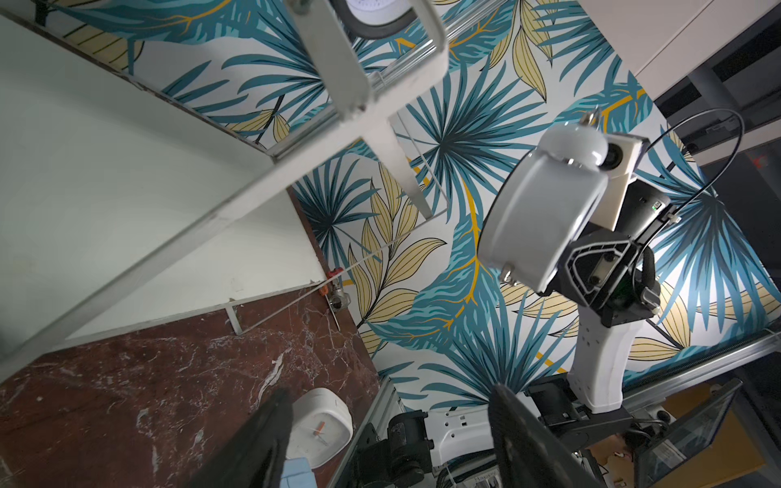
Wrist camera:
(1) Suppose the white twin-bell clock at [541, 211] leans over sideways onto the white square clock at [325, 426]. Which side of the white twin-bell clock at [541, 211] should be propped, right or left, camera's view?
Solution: left
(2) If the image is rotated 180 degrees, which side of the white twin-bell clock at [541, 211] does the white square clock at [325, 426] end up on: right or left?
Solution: right
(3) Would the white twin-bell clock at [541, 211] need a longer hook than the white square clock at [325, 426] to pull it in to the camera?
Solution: no
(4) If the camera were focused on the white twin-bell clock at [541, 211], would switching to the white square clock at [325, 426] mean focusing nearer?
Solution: no
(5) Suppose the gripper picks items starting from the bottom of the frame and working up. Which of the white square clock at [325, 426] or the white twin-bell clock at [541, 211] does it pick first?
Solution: the white square clock
